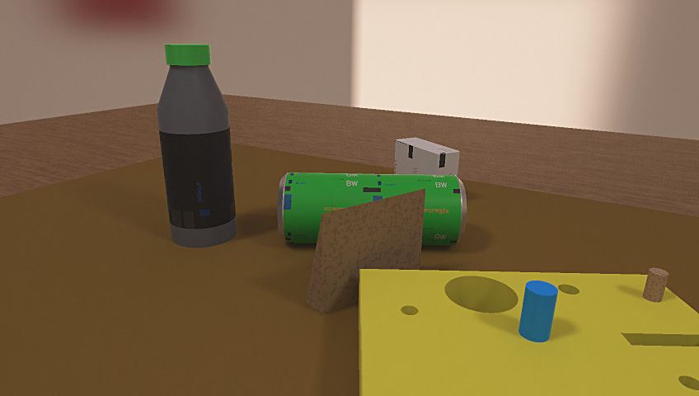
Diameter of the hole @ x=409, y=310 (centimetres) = 0.8 centimetres
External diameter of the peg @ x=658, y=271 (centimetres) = 0.9 centimetres
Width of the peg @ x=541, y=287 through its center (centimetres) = 1.3 centimetres
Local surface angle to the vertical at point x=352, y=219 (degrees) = 0 degrees
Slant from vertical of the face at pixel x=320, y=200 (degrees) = 33 degrees
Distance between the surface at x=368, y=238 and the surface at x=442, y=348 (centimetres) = 8.8 centimetres
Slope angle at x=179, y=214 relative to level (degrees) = 90 degrees
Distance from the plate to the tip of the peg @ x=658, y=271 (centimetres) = 1.5 centimetres
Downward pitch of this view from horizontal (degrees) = 19 degrees
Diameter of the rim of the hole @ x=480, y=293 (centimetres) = 3.7 centimetres
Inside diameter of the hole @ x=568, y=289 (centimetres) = 1.1 centimetres
